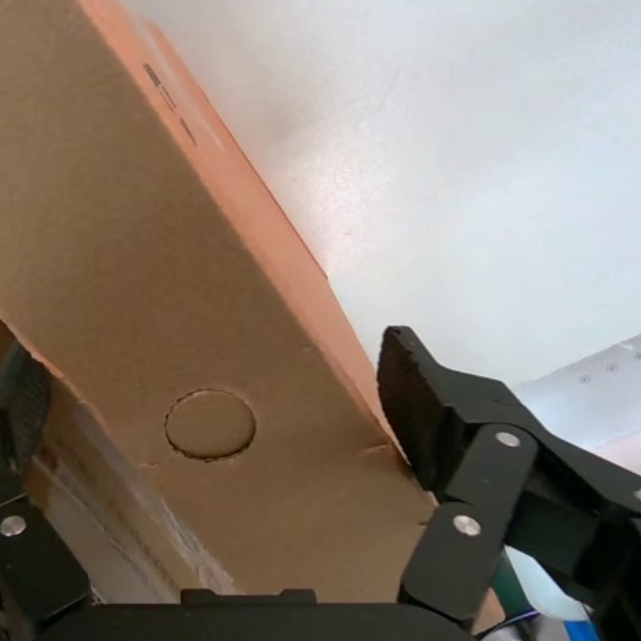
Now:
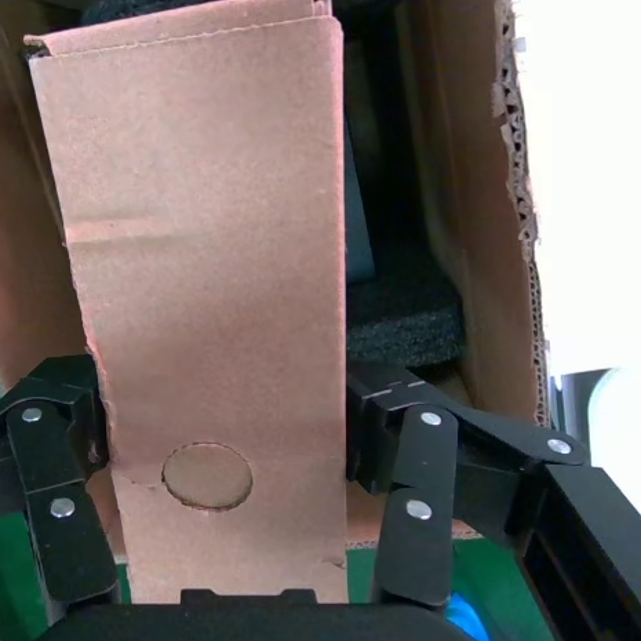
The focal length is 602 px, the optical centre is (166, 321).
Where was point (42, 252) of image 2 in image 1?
out of view
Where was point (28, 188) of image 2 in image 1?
out of view
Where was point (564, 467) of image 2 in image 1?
on the gripper
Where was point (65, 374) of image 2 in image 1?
on the gripper
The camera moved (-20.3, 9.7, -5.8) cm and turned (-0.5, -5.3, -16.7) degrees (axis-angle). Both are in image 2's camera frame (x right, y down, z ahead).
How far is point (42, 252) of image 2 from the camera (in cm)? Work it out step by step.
In image 1: out of view, so can't triangulate
Depth by eye ≈ 44.1 cm
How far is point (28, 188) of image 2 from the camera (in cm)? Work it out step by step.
In image 1: out of view, so can't triangulate
Depth by eye ≈ 43.7 cm
